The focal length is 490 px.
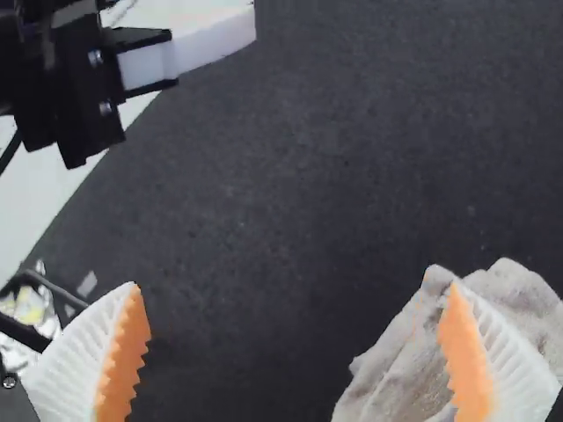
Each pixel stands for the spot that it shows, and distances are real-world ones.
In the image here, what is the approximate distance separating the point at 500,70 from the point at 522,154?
6.0cm

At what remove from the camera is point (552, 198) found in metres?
0.224

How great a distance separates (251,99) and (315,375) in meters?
0.204

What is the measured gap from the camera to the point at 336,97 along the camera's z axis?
31.4cm

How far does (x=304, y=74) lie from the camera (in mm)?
334

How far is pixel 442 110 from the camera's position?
0.274 meters

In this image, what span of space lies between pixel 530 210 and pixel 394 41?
0.152 meters

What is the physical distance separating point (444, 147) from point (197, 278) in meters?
0.181

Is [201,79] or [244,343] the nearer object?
[244,343]

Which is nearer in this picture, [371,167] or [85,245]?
[371,167]

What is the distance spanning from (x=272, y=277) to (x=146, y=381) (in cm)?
12.3

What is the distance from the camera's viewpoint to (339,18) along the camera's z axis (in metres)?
0.337

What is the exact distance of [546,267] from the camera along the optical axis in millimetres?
215

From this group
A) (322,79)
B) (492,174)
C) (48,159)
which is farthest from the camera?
(48,159)

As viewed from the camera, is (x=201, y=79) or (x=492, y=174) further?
(x=201, y=79)

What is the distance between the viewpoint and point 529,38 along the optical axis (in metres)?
0.259

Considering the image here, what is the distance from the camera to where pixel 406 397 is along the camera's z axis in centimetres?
18.1

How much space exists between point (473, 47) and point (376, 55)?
7.0 centimetres

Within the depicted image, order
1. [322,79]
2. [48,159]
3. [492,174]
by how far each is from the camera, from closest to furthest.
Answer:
[492,174], [322,79], [48,159]

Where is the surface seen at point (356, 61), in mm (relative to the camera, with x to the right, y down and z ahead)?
(47, -110, 316)

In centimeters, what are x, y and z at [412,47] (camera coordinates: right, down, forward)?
(8.4, -11.7, 29.9)

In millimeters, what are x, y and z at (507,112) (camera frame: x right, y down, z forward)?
(129, -64, 252)

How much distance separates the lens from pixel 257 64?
0.361 m
